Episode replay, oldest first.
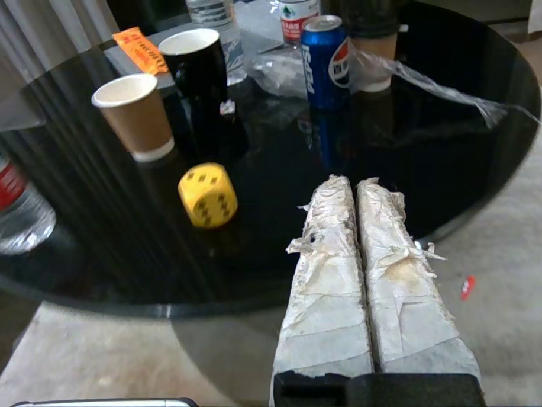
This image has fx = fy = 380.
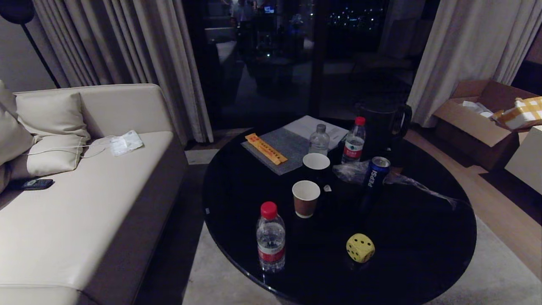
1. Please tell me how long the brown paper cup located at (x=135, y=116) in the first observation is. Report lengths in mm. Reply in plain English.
The physical length of the brown paper cup located at (x=135, y=116) in the first observation comes to roughly 115 millimetres.
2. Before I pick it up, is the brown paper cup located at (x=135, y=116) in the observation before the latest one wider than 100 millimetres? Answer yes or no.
No
